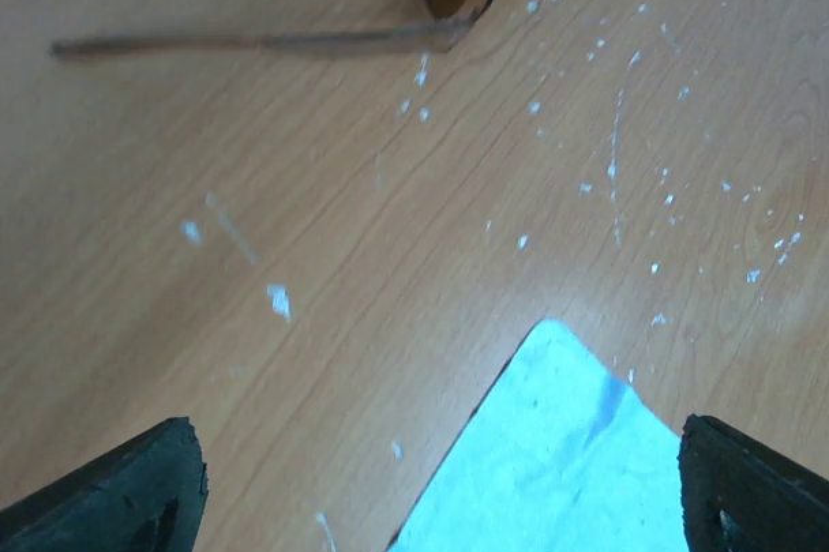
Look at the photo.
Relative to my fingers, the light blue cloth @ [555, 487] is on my right.
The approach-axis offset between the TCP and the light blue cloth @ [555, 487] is 9.2 centimeters.
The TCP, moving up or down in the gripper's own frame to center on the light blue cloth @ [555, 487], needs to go 11.2 centimeters down.
